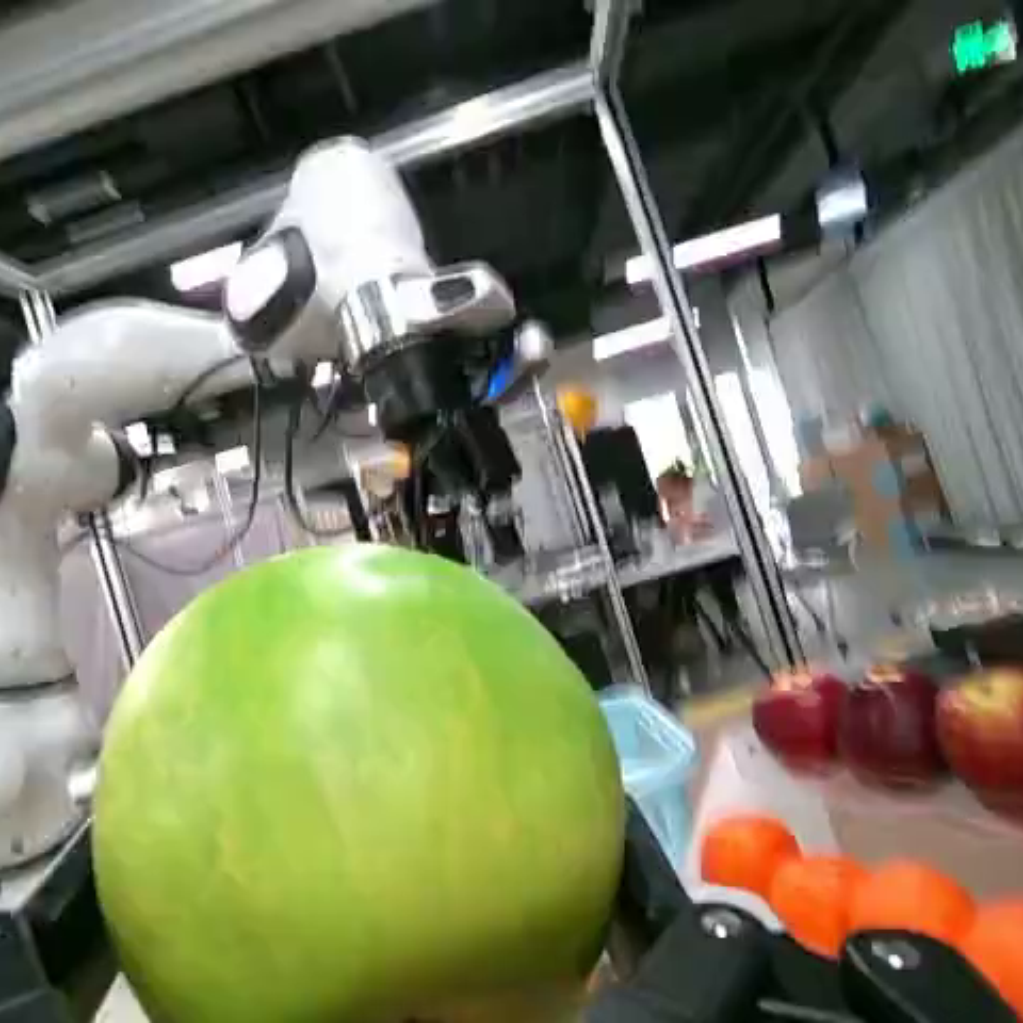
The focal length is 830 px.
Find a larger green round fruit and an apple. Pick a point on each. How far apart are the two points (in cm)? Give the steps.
Larger green round fruit: at (361, 798), depth ≈ 9.8 cm
Apple: at (1004, 719), depth ≈ 46.9 cm
Offset in the image plane ≈ 35.1 cm
Depth offset = 46.9 - 9.8 = 37.1 cm
Total distance = √(offset in the image plane² + depth offset²) = √(35.1² + 37.1²) = 51.1 cm
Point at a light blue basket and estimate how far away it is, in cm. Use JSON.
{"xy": [659, 798], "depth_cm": 74.9}
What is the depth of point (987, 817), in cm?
48.9
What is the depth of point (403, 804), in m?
0.098
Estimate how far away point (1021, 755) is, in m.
0.460
